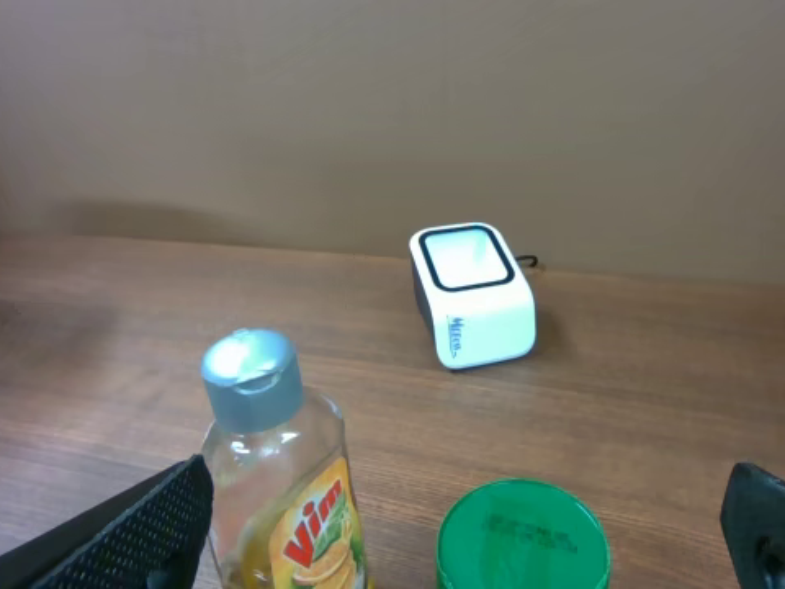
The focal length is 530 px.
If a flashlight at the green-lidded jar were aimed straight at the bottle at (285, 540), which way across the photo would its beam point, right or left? left
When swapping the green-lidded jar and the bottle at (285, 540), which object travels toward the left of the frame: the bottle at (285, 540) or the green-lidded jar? the green-lidded jar
